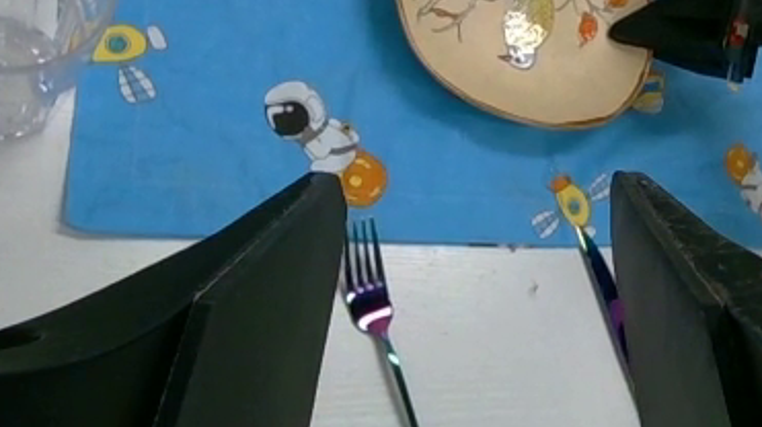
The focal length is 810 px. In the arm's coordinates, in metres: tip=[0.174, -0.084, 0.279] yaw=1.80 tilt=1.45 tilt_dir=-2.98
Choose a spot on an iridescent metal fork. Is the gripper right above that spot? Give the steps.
Iridescent metal fork: pixel (362, 261)
Where the gripper would land: (188, 414)
Gap right in the image: about 0.075 m
Gap up in the image: about 0.084 m
Image right, in the arm's axes = (cos(yaw), sin(yaw)) = (cos(1.80), sin(1.80)) = (-0.227, 0.974)
Image up, in the arm's axes = (-sin(yaw), cos(yaw)) = (-0.974, -0.227)
Move = gap right * image right + gap up * image up = 0.075 * (-0.227, 0.974) + 0.084 * (-0.974, -0.227) = (-0.099, 0.054) m
New position = tip + move = (0.174, -0.084) + (-0.099, 0.054) = (0.075, -0.030) m
Length of the move = sqrt((-0.099)^2 + 0.054^2) = 0.113 m
Lined up (within 0.02 m)? 0.113 >= 0.02, so no
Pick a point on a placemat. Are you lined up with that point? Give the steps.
Placemat: pixel (253, 66)
Where the gripper would land: (188, 414)
Gap right in the image: about 0.001 m
Gap up in the image: about 0.183 m
Image right, in the arm's axes = (cos(yaw), sin(yaw)) = (cos(1.80), sin(1.80)) = (-0.227, 0.974)
Image up, in the arm's axes = (-sin(yaw), cos(yaw)) = (-0.974, -0.227)
Move = gap right * image right + gap up * image up = 0.001 * (-0.227, 0.974) + 0.183 * (-0.974, -0.227) = (-0.178, -0.041) m
New position = tip + move = (0.174, -0.084) + (-0.178, -0.041) = (-0.004, -0.125) m
Length of the move = sqrt((-0.178)^2 + (-0.041)^2) = 0.183 m
Lined up (within 0.02 m)? 0.183 >= 0.02, so no
